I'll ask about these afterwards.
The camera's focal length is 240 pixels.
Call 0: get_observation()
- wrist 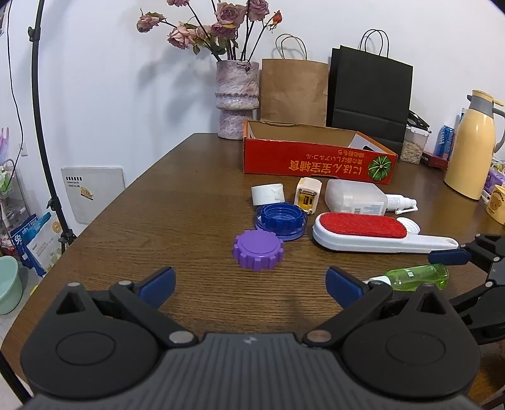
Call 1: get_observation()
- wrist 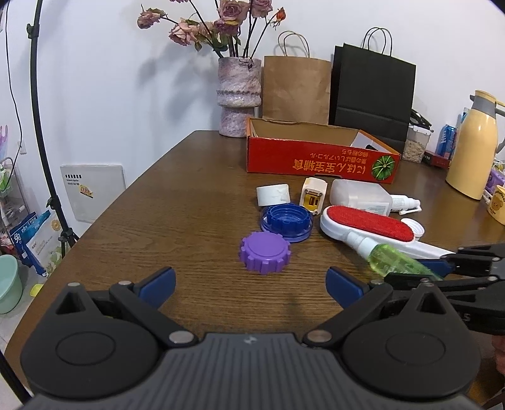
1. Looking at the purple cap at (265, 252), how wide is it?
52 millimetres
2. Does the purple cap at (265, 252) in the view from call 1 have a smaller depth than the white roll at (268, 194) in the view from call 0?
yep
